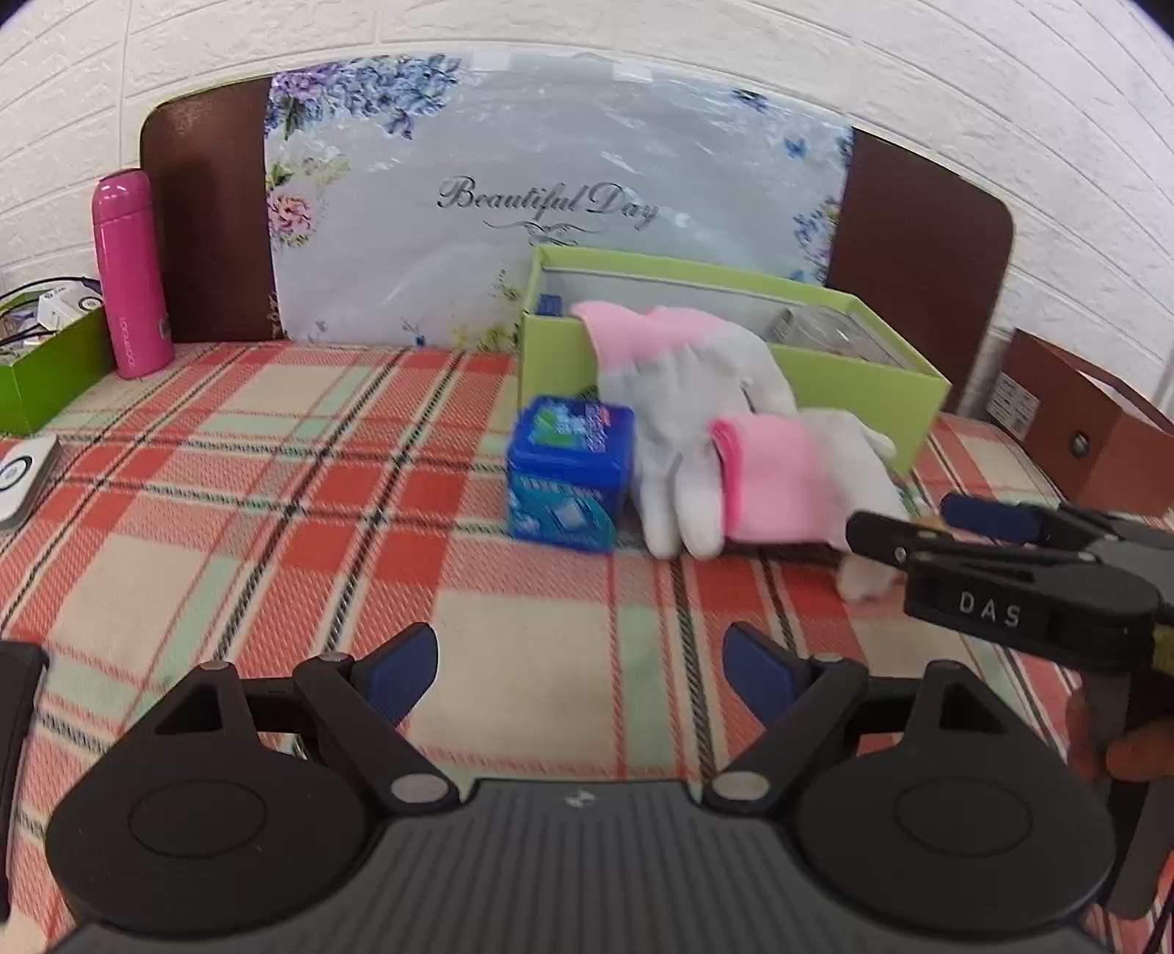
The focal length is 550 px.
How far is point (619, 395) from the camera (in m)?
0.28
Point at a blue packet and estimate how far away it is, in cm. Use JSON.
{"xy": [572, 473], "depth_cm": 23.6}
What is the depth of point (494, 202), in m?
0.38
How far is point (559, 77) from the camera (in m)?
0.32
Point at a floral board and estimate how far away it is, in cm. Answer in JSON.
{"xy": [558, 198], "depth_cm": 37.5}
